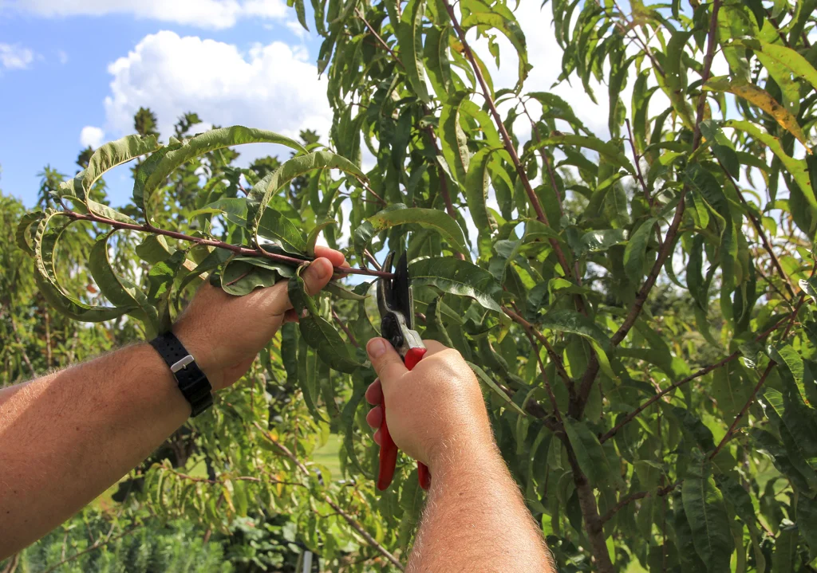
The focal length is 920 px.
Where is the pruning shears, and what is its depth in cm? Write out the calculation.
Pixel: (407, 350)
Edges: (384, 489), (394, 254)
Apparent size = sqrt((394 - 384)**2 + (489 - 254)**2) = 235 px
Actual size ~ 20.2 cm
Depth = focal length * actual size / apparent size = 920 * 20.2 / 235 = 79.1 cm
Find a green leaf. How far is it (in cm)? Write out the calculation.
Pixel: (194, 150)
Edges: (133, 181), (292, 139)
Apparent size = sqrt((292 - 133)**2 + (181 - 139)**2) = 164 px
Actual size ~ 12.4 cm
Depth = focal length * actual size / apparent size = 920 * 12.4 / 164 = 69.6 cm
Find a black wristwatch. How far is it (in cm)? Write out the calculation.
Pixel: (184, 372)
Edges: (162, 334), (207, 408)
Apparent size = sqrt((207 - 162)**2 + (408 - 334)**2) = 87 px
Actual size ~ 7.4 cm
Depth = focal length * actual size / apparent size = 920 * 7.4 / 87 = 78.3 cm
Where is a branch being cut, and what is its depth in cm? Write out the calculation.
Pixel: (218, 244)
Edges: (66, 212), (392, 276)
Apparent size = sqrt((392 - 66)**2 + (276 - 212)**2) = 332 px
Actual size ~ 26.5 cm
Depth = focal length * actual size / apparent size = 920 * 26.5 / 332 = 73.4 cm
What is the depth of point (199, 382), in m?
0.784
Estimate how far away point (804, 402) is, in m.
0.812
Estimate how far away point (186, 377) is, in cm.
77.9
